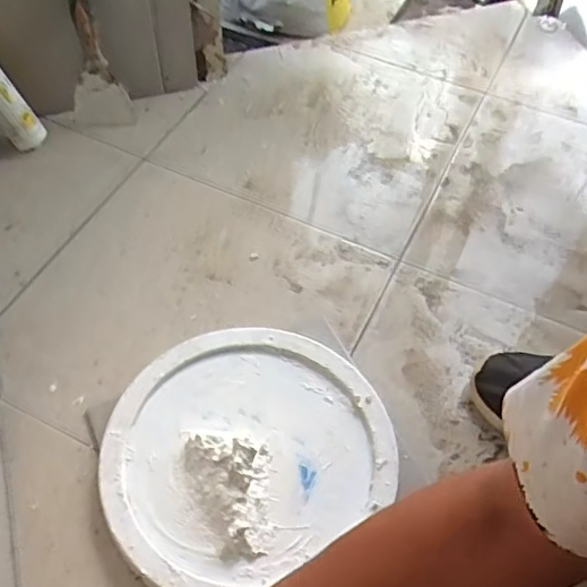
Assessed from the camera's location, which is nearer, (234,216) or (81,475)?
(81,475)

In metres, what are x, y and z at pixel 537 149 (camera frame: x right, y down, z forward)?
(0.392, -0.231, 1.038)

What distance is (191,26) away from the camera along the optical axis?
1.00 metres

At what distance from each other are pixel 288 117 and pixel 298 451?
1.987 ft

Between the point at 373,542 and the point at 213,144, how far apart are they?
2.496 ft

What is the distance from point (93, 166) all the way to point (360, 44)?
55.2 centimetres

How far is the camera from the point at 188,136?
102.8cm

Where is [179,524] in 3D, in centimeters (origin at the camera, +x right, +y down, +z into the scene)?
(-11.2, 22.5, 61.6)

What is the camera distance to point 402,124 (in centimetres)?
105.6

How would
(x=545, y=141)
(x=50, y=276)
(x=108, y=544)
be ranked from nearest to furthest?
(x=108, y=544) → (x=50, y=276) → (x=545, y=141)

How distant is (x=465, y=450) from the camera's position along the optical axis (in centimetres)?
70.3

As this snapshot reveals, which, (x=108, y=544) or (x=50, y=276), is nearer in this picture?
(x=108, y=544)

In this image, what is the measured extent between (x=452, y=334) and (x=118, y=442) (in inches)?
16.38

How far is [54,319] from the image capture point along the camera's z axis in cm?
79.3

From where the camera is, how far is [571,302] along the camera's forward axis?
0.83 m

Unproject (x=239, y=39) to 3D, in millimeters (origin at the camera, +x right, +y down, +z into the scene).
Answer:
(-110, -513, 1290)

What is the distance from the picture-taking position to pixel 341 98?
43.32 inches

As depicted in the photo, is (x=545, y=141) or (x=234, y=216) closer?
(x=234, y=216)

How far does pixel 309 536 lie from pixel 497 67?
90.5 centimetres

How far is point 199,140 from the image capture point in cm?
101.9

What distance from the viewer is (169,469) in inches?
25.59

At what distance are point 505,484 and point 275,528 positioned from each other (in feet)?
1.01

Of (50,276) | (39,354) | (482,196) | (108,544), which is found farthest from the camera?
(482,196)
